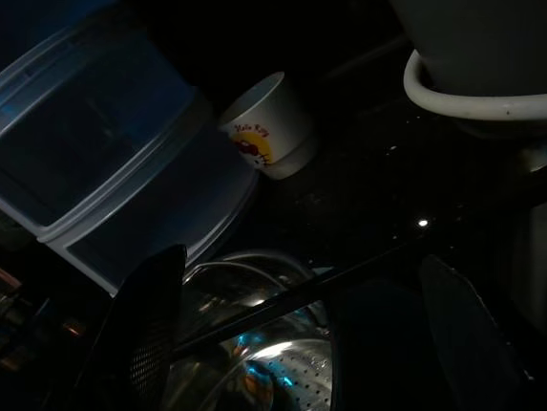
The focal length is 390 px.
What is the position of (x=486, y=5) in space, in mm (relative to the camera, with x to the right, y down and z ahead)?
(106, -100, 193)

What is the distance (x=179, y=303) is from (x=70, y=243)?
30.9cm

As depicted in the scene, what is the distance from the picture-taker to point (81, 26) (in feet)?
1.000

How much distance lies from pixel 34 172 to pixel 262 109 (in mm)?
226

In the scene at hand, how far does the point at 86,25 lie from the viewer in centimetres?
30.7

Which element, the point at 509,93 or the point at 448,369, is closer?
the point at 448,369

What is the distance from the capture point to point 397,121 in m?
0.343

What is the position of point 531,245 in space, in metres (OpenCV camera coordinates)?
(0.145, 0.022, 0.218)

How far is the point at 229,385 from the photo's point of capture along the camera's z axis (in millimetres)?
223

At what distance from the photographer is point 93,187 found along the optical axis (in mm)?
392

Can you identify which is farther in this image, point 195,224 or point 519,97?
point 195,224

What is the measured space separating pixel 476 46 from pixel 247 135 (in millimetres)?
209

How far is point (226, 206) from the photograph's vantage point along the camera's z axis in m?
0.393

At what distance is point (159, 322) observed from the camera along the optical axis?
82mm

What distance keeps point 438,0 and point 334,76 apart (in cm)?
17.5

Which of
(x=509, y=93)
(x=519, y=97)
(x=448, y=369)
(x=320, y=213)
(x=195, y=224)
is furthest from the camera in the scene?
(x=195, y=224)

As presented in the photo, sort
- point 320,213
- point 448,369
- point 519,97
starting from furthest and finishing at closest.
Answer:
point 320,213 > point 519,97 > point 448,369

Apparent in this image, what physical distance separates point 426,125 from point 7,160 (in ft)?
1.204

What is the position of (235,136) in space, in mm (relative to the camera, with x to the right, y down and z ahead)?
(-37, -67, 374)

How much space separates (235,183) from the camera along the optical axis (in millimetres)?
420

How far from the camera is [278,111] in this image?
14.22 inches

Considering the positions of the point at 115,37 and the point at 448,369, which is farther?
the point at 115,37

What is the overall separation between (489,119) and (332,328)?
132 millimetres
